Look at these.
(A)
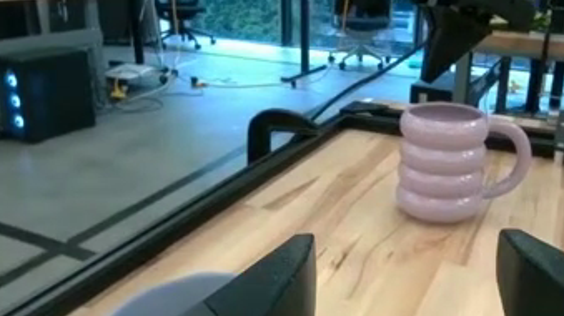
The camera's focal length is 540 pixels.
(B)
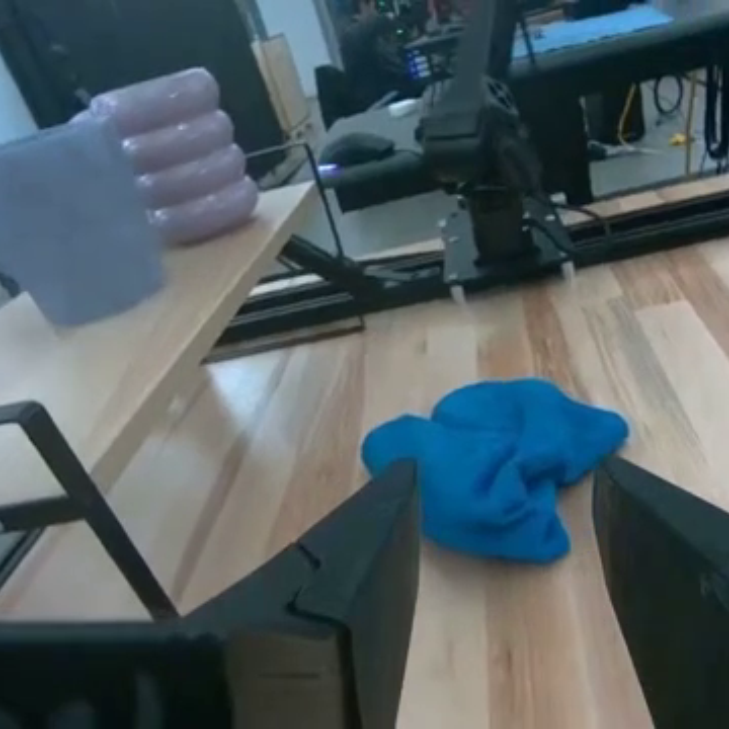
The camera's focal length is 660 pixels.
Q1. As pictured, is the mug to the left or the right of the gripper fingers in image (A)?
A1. right

